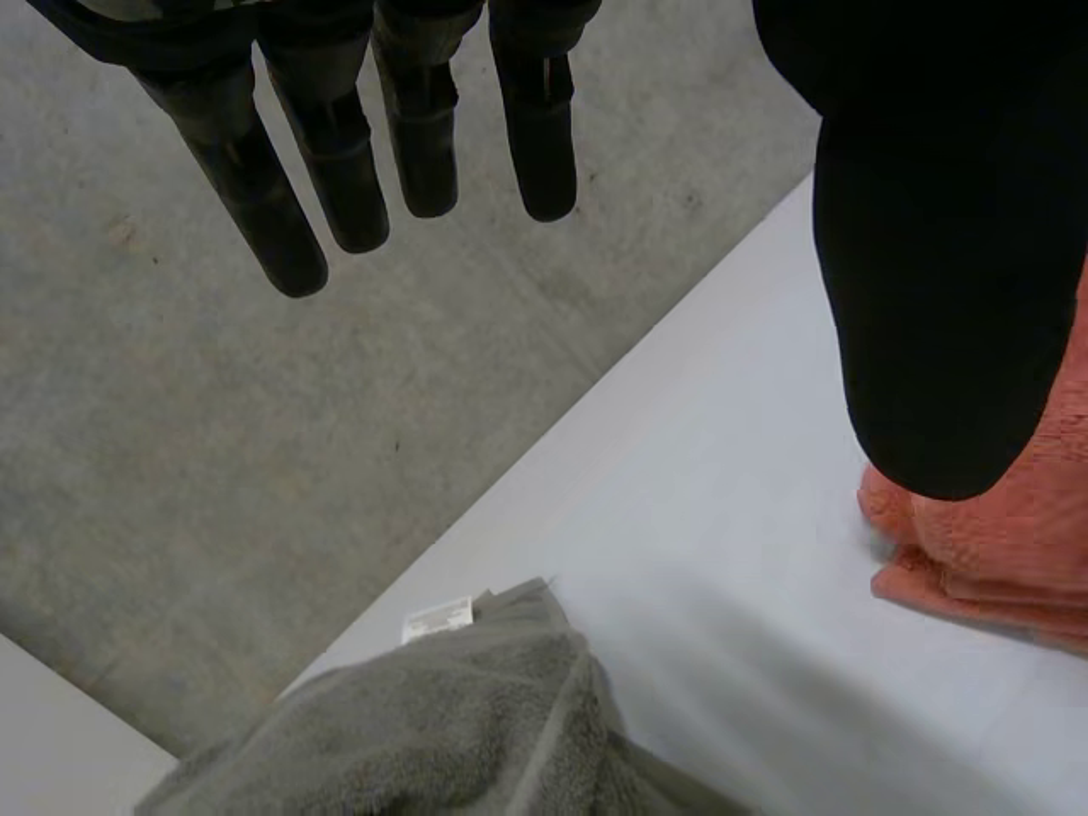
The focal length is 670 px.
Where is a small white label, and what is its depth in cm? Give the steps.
Location: (451, 616)
Opposite edges: (403, 631), (471, 609)
Apparent size = √((471 − 403)² + (631 − 609)²) = 71 px
Actual size ≈ 4.3 cm
Distance = focal length × actual size / apparent size = 670 × 4.3 / 71 = 40.6 cm
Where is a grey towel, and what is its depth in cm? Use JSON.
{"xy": [485, 718], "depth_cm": 27.0}
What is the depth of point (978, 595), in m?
0.230
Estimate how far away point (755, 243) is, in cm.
72.2
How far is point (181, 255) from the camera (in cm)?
60.5
